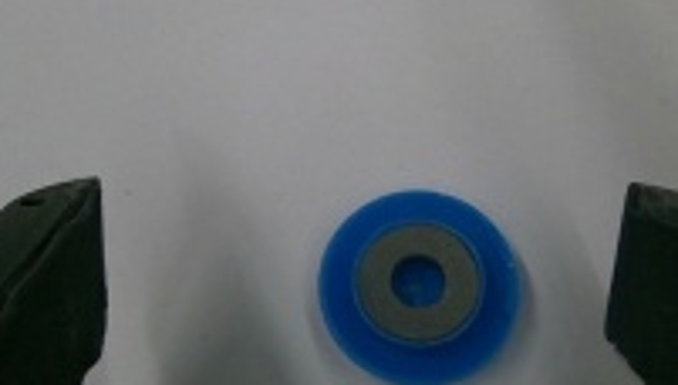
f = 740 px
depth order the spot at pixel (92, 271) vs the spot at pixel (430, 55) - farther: spot at pixel (430, 55)
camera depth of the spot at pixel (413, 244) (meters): 0.113
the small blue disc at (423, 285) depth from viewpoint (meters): 0.114
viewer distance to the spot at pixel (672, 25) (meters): 0.129
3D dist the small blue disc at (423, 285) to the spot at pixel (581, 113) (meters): 0.040
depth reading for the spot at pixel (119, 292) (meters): 0.121
